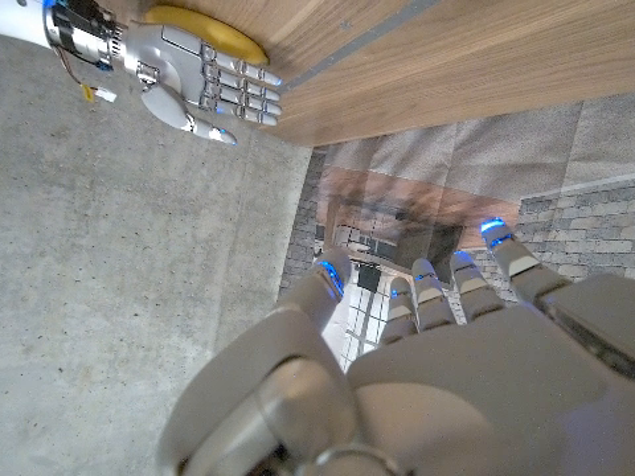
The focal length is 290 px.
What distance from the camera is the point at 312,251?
3.159 ft

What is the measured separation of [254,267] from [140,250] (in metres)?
0.318

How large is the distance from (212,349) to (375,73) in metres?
0.893

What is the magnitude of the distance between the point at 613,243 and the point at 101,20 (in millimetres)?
720

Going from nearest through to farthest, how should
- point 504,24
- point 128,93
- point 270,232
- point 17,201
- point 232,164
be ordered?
1. point 504,24
2. point 17,201
3. point 128,93
4. point 232,164
5. point 270,232

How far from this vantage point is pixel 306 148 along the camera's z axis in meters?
1.077

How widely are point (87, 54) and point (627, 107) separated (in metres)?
0.724

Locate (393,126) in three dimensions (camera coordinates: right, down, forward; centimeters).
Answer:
(18.1, -23.9, 67.9)

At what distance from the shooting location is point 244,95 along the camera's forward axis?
1.621 feet

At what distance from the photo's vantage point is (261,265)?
1.059m

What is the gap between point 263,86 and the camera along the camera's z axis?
1.668ft

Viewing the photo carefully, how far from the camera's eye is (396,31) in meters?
0.384

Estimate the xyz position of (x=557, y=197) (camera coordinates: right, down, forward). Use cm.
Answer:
(38.6, -6.0, 42.2)

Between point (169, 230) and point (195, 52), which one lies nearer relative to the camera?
point (195, 52)

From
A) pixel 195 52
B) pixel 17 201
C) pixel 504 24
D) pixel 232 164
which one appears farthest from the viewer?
pixel 232 164

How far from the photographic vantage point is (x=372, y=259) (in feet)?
2.494

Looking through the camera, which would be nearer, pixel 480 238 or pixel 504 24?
pixel 504 24

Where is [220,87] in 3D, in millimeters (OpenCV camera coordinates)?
(-142, -208, 484)

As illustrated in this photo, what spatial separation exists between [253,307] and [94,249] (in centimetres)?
45.0

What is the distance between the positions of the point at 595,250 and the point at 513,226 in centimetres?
12.0

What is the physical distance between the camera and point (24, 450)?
79.9 cm

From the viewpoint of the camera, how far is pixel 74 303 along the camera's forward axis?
2.692 ft

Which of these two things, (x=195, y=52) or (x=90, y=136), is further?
(x=90, y=136)
